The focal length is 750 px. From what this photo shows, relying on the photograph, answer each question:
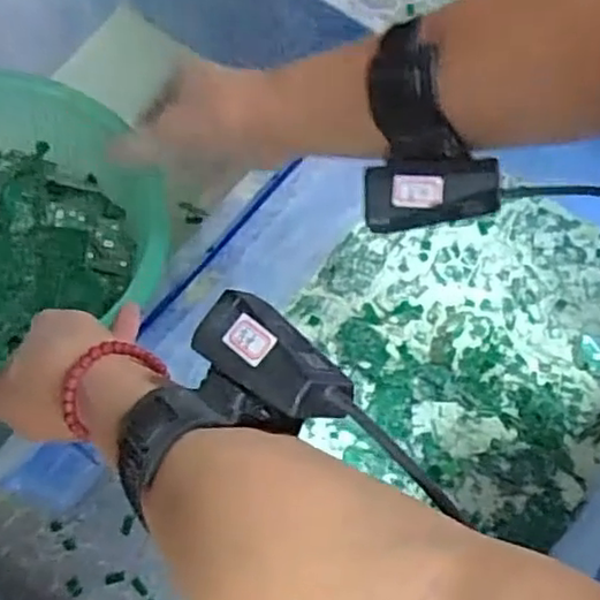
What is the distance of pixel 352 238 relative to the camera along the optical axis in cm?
72.9

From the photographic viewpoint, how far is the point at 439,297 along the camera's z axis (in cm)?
70.6

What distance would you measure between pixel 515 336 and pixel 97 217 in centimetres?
37.9

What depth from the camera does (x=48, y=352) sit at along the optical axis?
37.4cm

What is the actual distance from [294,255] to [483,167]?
0.916 ft

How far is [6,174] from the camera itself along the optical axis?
0.559m

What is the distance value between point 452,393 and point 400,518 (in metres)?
0.435

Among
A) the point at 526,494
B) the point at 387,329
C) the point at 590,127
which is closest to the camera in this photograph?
the point at 590,127

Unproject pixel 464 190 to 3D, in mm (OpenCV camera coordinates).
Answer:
(84, -54, 388)

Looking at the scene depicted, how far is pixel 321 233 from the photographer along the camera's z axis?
2.224ft

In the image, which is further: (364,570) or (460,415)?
(460,415)

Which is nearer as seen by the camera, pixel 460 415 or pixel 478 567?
pixel 478 567

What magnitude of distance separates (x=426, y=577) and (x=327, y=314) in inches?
19.78

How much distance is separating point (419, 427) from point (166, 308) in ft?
0.808

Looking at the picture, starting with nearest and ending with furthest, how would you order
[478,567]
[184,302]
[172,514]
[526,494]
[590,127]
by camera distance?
[478,567] → [172,514] → [590,127] → [184,302] → [526,494]

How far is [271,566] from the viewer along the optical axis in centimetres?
20.8

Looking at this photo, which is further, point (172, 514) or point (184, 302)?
point (184, 302)

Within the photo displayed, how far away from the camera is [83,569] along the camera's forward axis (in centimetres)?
61.4

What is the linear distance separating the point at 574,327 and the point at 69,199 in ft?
1.476

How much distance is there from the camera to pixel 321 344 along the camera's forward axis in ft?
2.241

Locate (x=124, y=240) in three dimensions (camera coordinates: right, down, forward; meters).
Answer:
(-0.124, -0.041, 0.543)

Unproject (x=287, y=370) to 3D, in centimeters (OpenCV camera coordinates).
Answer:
(-0.5, 2.7, 28.5)

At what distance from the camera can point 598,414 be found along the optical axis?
64.3 centimetres
